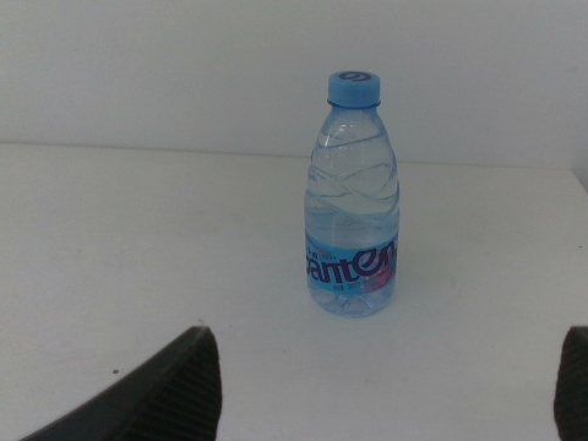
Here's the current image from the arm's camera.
| the bottle longest visible dimension | 16.5 centimeters |
